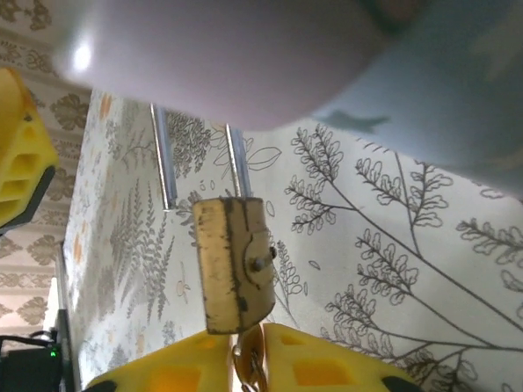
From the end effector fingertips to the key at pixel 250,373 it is 11 millimeters.
